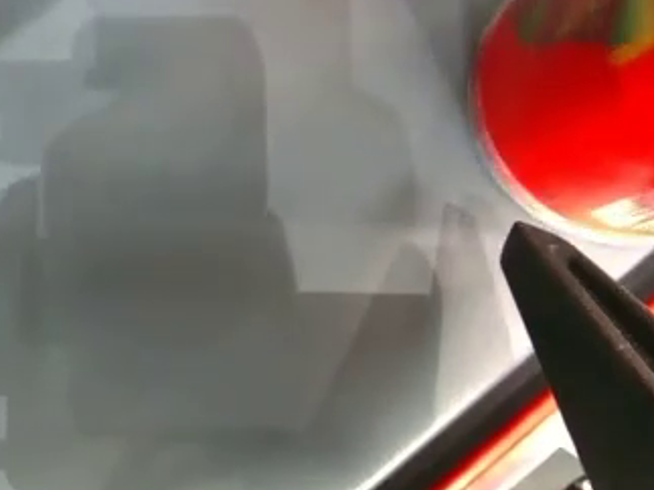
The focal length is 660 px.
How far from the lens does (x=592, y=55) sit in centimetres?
12.5

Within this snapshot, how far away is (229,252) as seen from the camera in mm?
160

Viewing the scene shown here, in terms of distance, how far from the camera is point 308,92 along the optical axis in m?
0.169

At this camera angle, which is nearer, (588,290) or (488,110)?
(588,290)

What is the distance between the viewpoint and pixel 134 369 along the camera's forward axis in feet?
0.499

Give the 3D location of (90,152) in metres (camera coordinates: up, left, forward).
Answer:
(0.023, 0.059, 0.161)

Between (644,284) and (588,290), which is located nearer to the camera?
(588,290)

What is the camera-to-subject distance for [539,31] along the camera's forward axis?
0.140 m

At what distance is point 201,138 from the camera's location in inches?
6.47

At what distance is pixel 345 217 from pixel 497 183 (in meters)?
0.037

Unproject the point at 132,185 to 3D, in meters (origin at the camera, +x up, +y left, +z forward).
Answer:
(0.015, 0.048, 0.160)

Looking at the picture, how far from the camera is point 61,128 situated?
16.1 centimetres

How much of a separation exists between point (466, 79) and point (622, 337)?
0.089 meters

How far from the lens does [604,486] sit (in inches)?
4.12

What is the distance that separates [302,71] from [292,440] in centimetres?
9.0

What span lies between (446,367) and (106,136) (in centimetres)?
9.9

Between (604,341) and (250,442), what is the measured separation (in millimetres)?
81

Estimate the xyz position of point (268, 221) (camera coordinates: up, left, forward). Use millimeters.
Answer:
(6, 15, 162)

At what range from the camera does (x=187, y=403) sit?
0.498 feet
